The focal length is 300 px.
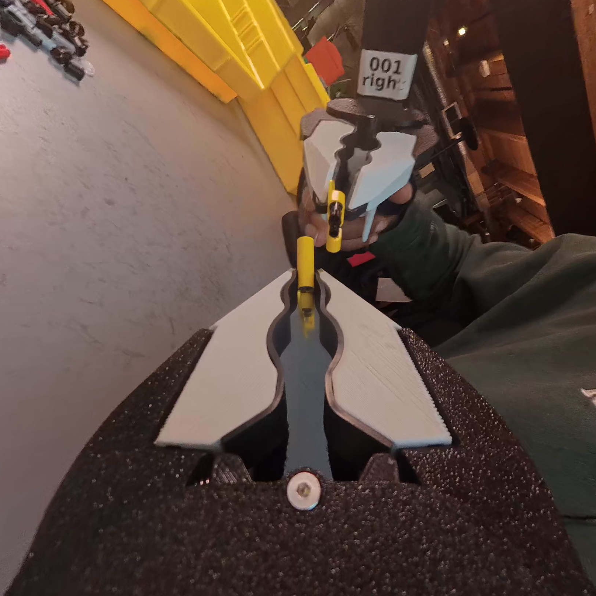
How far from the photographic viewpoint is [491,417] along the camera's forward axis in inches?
2.62

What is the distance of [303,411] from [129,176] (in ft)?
0.635

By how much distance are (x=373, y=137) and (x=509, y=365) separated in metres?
0.220

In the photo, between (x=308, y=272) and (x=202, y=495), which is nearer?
(x=202, y=495)

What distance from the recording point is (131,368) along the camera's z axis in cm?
13.1

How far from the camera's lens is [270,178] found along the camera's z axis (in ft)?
1.344

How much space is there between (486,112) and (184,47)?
241.38 inches

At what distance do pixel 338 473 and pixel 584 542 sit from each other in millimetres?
136

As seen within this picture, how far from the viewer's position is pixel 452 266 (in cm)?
37.3

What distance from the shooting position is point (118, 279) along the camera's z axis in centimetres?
14.7

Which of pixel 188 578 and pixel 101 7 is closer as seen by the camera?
pixel 188 578

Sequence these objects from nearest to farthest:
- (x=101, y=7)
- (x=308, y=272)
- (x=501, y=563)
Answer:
(x=501, y=563) < (x=308, y=272) < (x=101, y=7)

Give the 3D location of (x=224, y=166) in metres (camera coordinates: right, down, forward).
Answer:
(-0.072, -0.131, 0.306)

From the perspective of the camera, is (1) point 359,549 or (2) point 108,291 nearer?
(1) point 359,549

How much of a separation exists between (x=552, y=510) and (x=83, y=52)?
302 mm

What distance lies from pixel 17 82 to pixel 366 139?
195 mm

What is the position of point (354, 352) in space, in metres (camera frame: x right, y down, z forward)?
(0.017, 0.016, 0.086)

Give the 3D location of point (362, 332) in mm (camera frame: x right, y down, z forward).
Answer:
(21, 11, 94)

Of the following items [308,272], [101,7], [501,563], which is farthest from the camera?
[101,7]

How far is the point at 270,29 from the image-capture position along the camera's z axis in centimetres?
36.2

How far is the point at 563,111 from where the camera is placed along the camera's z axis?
303.2 cm

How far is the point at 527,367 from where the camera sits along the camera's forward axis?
23.8 cm

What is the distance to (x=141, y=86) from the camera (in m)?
0.245
